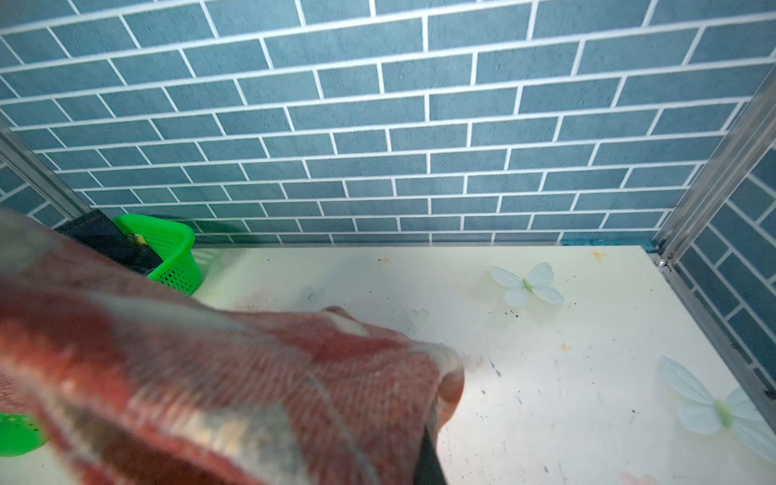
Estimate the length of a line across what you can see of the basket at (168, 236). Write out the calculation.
Actual size ≈ 17.2 cm
Edges: (147, 216), (193, 291)
Apparent size = √((193 − 147)² + (291 − 216)²) = 88 px
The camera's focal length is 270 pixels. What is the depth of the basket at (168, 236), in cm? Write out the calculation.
Depth = focal length × actual size ÷ apparent size = 270 × 17.2 ÷ 88 = 52.8 cm
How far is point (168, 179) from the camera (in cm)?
54.4
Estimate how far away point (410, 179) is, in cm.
48.1
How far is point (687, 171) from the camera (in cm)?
41.8
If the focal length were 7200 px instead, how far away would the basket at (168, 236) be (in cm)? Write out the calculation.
Depth = focal length × actual size ÷ apparent size = 7200 × 17.2 ÷ 88 = 1407.3 cm
